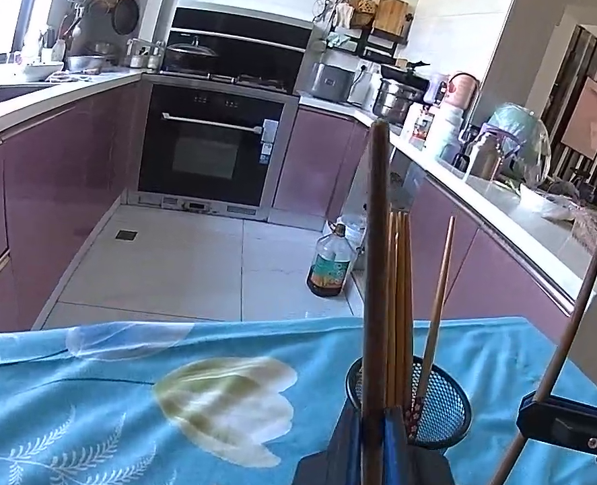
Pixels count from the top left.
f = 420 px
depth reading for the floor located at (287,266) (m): 2.12
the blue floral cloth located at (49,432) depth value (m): 0.26
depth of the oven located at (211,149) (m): 2.31
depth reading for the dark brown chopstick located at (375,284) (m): 0.10
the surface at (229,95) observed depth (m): 2.18
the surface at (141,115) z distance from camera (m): 2.15
